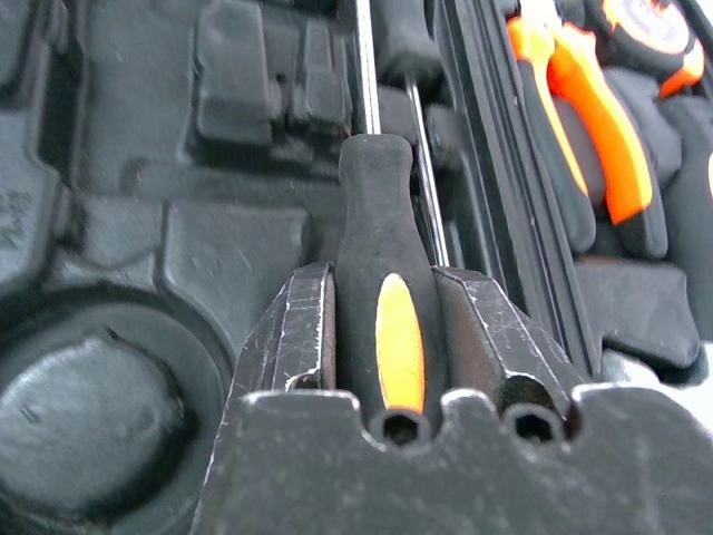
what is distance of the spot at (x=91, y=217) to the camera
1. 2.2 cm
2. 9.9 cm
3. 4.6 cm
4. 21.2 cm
2. 9.9 cm
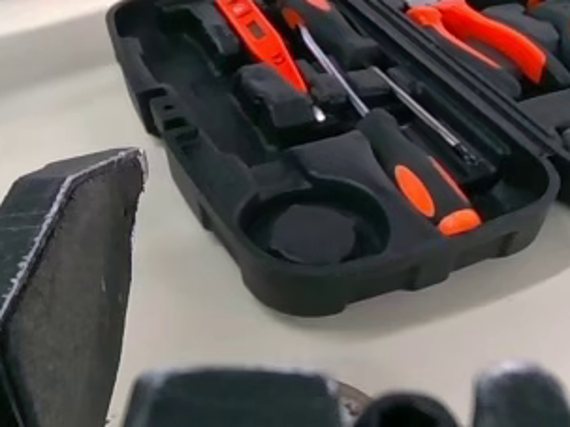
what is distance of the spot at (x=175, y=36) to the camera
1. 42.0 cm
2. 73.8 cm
1. 42.0 cm
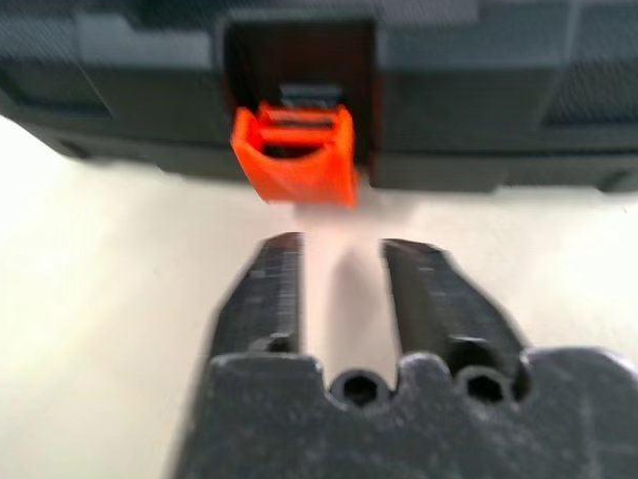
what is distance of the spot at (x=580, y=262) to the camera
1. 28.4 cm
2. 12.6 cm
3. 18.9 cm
2. 12.6 cm
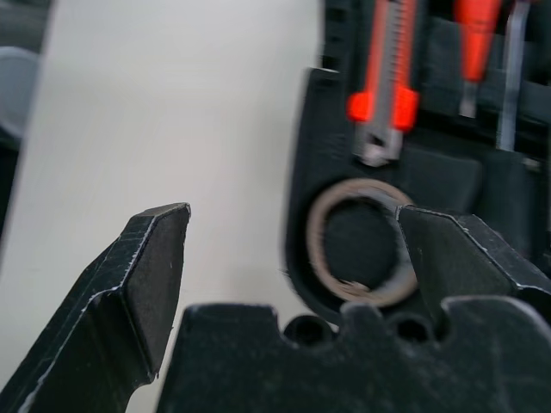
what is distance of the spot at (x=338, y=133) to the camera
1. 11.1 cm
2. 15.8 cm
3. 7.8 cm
2. 15.8 cm
